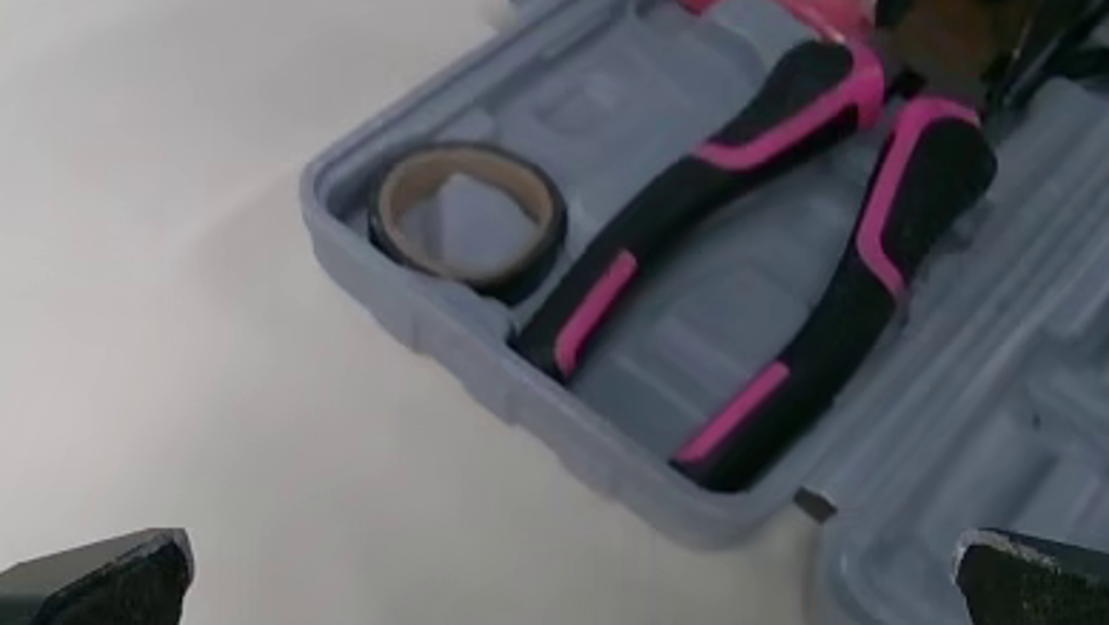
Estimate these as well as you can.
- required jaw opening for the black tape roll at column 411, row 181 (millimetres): 42
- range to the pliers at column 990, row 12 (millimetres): 231
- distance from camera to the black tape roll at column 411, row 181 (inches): 10
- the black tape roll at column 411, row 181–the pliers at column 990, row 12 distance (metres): 0.13
